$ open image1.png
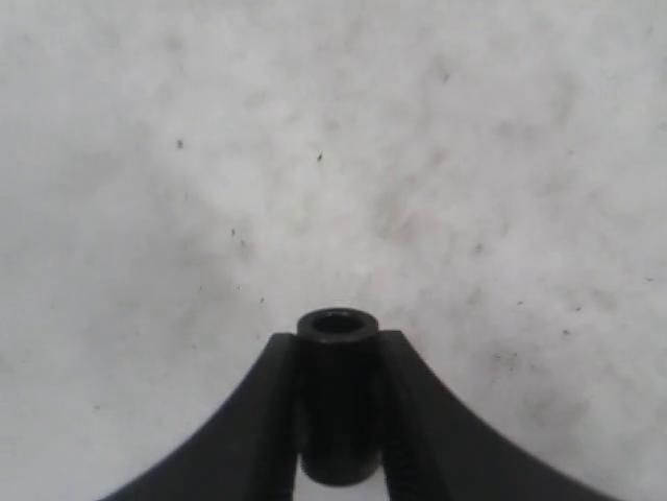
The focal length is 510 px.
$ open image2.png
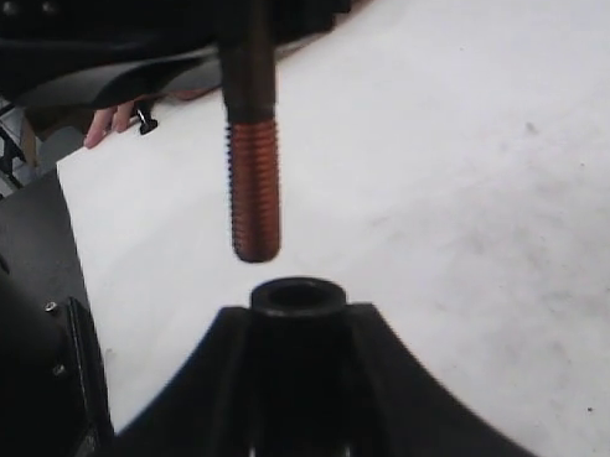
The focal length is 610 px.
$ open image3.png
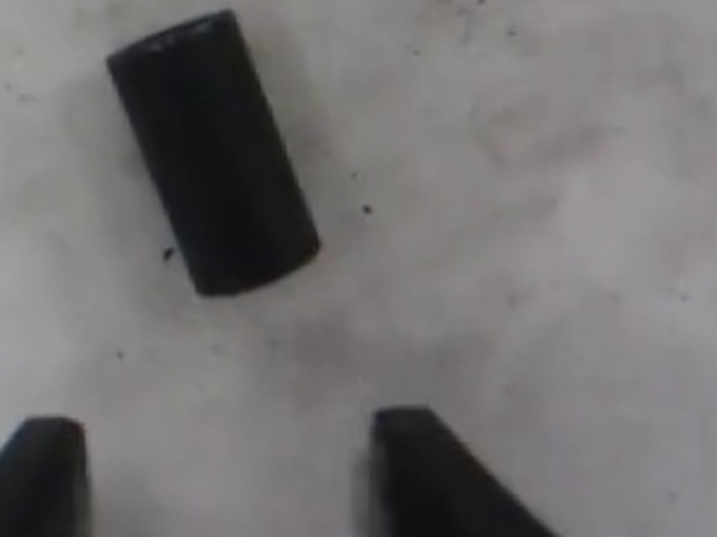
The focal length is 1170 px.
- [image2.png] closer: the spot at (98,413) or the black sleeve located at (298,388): the black sleeve located at (298,388)
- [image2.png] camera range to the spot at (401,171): 17.3 in
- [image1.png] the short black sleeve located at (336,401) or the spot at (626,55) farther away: the spot at (626,55)
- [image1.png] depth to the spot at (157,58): 6.8 in
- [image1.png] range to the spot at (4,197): 6.7 in
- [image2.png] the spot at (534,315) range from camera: 12.5 in
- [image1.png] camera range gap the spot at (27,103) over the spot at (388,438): 2.7 in
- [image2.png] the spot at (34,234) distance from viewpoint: 22.7 in
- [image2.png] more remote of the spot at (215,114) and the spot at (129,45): the spot at (215,114)
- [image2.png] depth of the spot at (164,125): 25.2 in
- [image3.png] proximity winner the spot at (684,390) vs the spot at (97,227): the spot at (97,227)
